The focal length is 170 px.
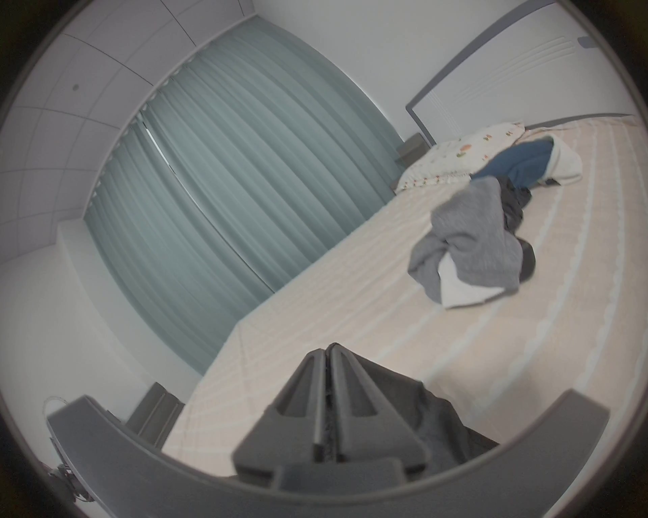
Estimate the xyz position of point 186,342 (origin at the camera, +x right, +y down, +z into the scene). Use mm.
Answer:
(-1582, 955, 1579)

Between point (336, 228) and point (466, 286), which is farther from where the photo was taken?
point (336, 228)

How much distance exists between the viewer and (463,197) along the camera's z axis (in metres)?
0.234

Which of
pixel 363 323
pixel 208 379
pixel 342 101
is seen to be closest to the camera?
pixel 363 323

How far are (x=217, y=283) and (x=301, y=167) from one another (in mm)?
1227

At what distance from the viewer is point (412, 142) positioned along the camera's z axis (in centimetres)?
109.5

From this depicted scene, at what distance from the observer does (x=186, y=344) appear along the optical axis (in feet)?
5.200

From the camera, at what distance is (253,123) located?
3.697ft

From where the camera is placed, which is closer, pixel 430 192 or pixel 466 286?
pixel 466 286

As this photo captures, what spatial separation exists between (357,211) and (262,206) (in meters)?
0.752

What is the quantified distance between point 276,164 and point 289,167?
0.101 m

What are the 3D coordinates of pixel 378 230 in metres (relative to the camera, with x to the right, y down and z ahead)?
(0.249, -0.131, 0.757)

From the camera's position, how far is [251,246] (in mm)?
1365

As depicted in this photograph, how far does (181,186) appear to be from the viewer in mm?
1192

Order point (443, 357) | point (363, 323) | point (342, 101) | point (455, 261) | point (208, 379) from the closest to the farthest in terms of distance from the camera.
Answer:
point (443, 357)
point (455, 261)
point (363, 323)
point (208, 379)
point (342, 101)

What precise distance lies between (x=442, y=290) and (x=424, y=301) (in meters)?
0.054

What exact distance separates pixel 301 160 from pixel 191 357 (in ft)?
8.056

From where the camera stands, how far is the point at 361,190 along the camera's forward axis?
132.1cm

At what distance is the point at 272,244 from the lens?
4.501 ft

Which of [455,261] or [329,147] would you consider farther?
[329,147]

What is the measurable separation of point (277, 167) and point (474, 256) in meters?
1.382

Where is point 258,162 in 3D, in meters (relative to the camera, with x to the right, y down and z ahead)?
(-0.505, -0.758, 1.210)

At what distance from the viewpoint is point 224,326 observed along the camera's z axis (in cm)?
153.2
